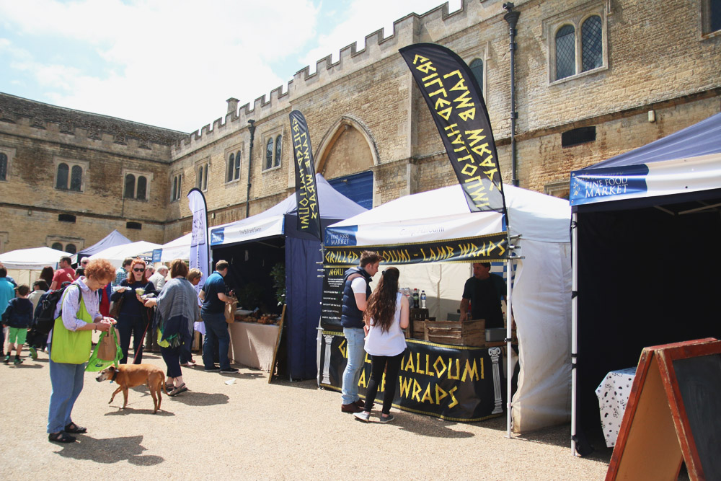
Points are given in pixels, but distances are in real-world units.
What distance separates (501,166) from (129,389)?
913 cm

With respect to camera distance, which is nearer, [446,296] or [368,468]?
[368,468]

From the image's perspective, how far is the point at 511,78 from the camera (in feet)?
39.0

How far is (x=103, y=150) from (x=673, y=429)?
29.2m

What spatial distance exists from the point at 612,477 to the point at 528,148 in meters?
9.59

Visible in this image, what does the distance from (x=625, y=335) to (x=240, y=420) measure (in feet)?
12.6

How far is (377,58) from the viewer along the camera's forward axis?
606 inches

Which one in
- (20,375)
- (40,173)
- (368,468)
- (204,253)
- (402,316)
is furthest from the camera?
(40,173)

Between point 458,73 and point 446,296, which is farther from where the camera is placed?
point 446,296

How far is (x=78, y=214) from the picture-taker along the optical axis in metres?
26.1

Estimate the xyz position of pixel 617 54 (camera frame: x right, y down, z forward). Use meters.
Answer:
(5.20, -3.76, 10.15)

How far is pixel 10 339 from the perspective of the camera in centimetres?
823

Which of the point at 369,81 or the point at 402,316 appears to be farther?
the point at 369,81

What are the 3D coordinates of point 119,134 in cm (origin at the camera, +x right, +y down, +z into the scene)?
(-1411, -620, 2934)

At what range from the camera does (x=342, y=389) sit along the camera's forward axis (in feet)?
18.7

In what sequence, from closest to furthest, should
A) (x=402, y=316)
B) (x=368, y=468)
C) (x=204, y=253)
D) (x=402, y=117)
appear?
(x=368, y=468)
(x=402, y=316)
(x=204, y=253)
(x=402, y=117)

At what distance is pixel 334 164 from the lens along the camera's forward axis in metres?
17.1

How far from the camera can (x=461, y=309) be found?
19.9 ft

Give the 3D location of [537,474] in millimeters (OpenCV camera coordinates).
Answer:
(1283, 1694, 3637)

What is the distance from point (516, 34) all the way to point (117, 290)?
34.0 feet

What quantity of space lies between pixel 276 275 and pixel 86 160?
22.9 m

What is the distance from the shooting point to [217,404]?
556 centimetres

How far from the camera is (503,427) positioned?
486 centimetres
